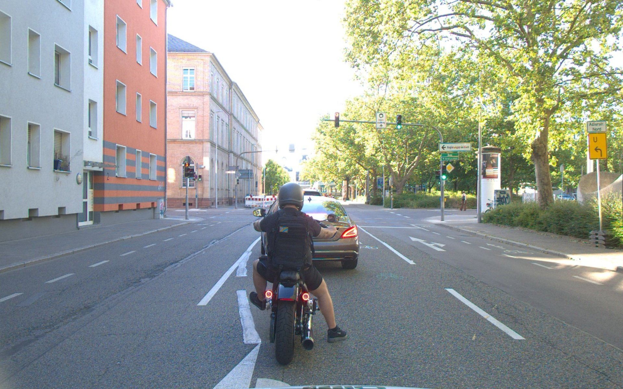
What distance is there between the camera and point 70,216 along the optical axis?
18981mm

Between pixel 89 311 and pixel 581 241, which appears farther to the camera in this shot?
pixel 581 241

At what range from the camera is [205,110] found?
48.1 meters

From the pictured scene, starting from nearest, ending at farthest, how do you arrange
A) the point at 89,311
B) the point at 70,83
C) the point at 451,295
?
the point at 89,311
the point at 451,295
the point at 70,83

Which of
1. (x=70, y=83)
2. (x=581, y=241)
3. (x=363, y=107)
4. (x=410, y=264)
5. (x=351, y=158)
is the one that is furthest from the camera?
(x=351, y=158)

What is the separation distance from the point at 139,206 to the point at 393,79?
45.8 feet

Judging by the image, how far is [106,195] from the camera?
2196 centimetres

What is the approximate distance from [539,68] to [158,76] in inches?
803

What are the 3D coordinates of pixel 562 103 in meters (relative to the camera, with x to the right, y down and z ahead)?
(10.02, -3.41, 21.36)

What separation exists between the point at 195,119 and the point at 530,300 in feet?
144

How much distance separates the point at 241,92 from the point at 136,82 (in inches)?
1578

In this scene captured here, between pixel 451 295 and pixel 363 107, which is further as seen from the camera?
pixel 363 107

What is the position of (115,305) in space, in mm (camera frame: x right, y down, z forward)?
(-2817, 1526, 7326)

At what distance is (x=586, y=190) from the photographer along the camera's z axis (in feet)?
59.6

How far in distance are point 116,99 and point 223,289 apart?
17.4m

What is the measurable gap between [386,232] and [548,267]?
32.4 ft

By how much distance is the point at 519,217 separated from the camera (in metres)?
21.8

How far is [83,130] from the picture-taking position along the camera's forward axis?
1968 centimetres

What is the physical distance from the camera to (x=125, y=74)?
79.6 ft

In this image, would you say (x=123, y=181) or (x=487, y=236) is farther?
(x=123, y=181)

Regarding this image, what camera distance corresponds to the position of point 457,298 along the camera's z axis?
785cm

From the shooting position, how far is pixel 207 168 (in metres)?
48.1

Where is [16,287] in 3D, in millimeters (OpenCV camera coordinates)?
(-5086, 1556, 8880)
